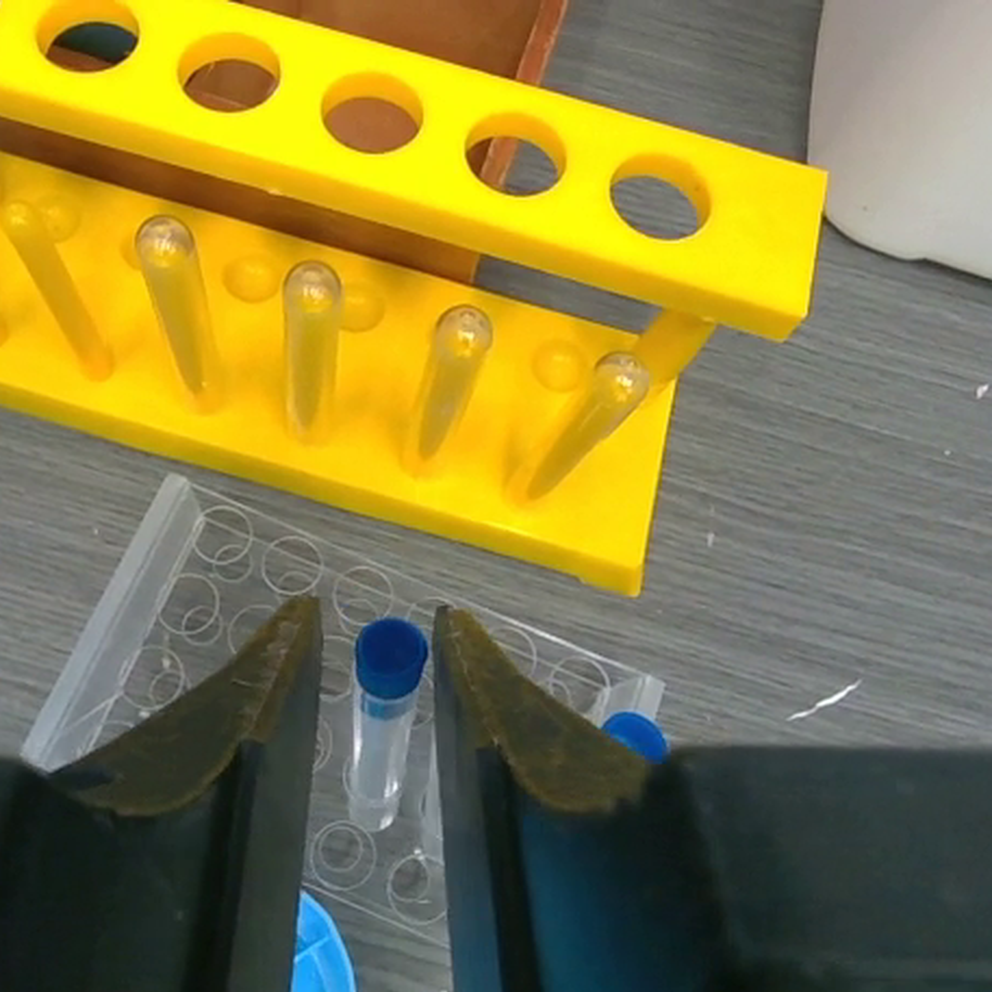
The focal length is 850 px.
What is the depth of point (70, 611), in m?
0.233
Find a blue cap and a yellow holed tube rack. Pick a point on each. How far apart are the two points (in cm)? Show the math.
Blue cap: at (391, 645), depth: about 15.0 cm
Yellow holed tube rack: at (376, 389), depth: about 24.4 cm
Offset across the image: about 6.0 cm
Depth offset = 24.4 - 15.0 = 9.4 cm
Straight-line distance = sqrt(offset across the image^2 + depth offset^2) = sqrt(6.0^2 + 9.4^2) = 11.2 cm
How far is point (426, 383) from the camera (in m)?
0.187
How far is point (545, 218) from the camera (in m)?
0.172
